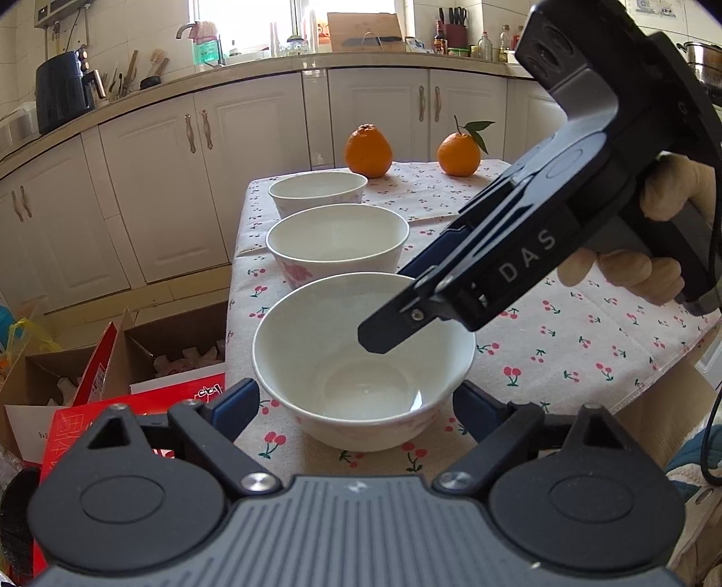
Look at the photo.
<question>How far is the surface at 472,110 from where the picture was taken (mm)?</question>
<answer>1147 millimetres</answer>
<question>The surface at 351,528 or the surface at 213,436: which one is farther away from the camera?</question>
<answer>the surface at 213,436</answer>
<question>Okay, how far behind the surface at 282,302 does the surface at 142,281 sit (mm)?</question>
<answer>1010 millimetres</answer>
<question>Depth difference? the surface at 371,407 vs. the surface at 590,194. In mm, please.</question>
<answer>93 millimetres</answer>
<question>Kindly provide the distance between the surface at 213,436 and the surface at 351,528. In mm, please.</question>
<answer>45 millimetres</answer>
